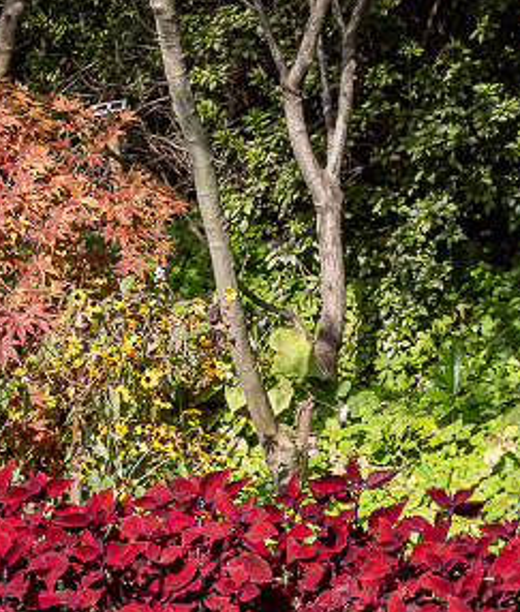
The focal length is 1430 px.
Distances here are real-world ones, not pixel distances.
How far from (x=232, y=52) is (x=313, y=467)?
7.70ft

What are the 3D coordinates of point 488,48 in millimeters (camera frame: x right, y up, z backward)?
(1004, 1129, -6221)

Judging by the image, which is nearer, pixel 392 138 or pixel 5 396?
pixel 5 396

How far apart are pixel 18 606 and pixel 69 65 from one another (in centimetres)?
497

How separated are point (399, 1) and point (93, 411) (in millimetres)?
2569

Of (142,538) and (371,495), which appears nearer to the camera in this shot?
(142,538)

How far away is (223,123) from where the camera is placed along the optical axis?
6776 millimetres

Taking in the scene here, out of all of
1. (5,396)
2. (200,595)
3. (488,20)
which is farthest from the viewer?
(488,20)

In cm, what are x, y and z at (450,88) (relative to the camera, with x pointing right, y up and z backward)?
(82, 93, -611)

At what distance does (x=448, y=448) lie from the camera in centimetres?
516

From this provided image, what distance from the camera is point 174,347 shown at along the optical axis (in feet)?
15.3

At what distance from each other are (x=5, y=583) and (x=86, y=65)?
4.77 m

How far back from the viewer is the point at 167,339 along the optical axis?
469 cm

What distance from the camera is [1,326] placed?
12.9 ft

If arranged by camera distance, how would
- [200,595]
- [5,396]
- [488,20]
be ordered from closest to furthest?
1. [200,595]
2. [5,396]
3. [488,20]

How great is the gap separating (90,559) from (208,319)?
2.01 metres

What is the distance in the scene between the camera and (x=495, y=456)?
4813 mm

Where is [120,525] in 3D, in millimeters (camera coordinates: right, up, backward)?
(-300, -470, -3131)

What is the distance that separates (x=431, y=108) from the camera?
6184 millimetres

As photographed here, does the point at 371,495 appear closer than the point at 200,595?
No

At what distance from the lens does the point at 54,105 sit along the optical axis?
14.7ft

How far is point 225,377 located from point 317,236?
1423mm

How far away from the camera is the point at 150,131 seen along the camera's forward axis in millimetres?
7326
